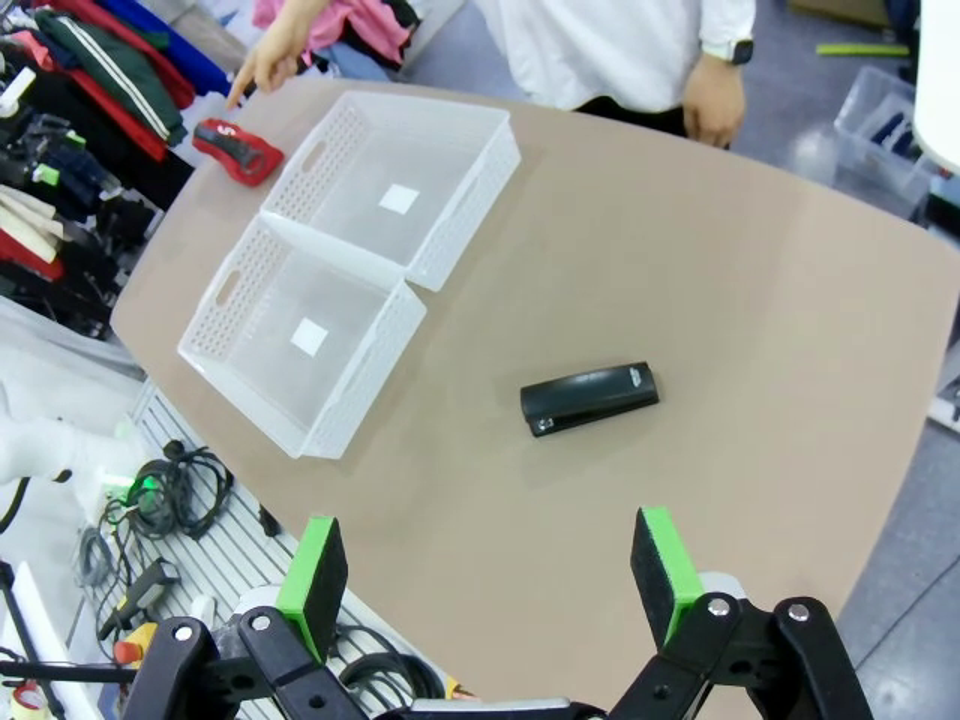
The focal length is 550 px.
### If the picture were rotated 90 degrees to the left, would the wristwatch sit above or below the black stapler?
1: above 2: below
1

### Leave the leftmost of the two items and take the other. Which one gets taken, the black stapler or the wristwatch?
1: the wristwatch 2: the black stapler
1

### Reading the picture as a north-up map, is the black stapler further north than the wristwatch?
1: yes 2: no
2

